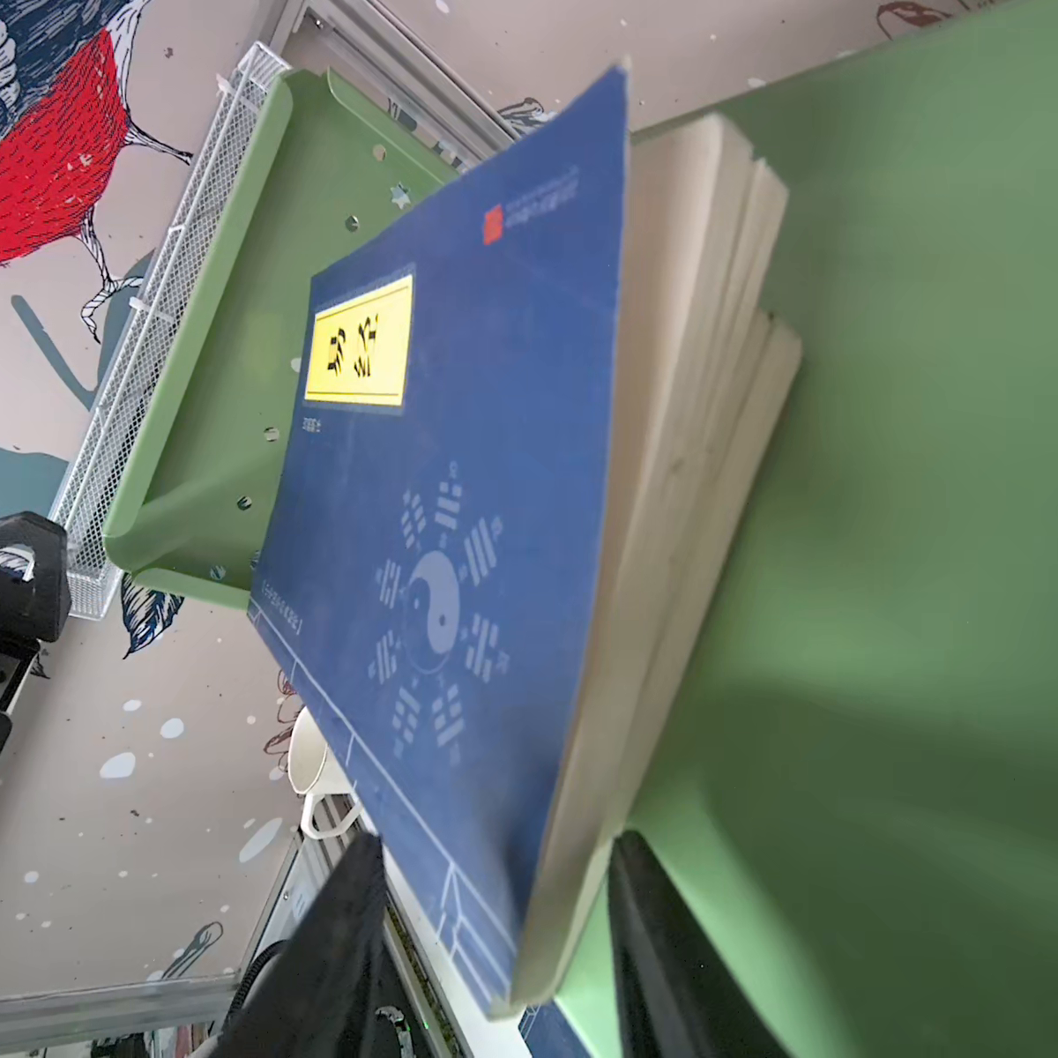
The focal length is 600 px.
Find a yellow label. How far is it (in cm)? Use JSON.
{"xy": [360, 336], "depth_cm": 18.5}
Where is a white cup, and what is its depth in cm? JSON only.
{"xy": [313, 769], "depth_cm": 58.6}
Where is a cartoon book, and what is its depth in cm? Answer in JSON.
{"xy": [547, 361], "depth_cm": 10.3}
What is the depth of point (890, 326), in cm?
10.5
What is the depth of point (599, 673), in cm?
9.6
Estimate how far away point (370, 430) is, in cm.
17.1
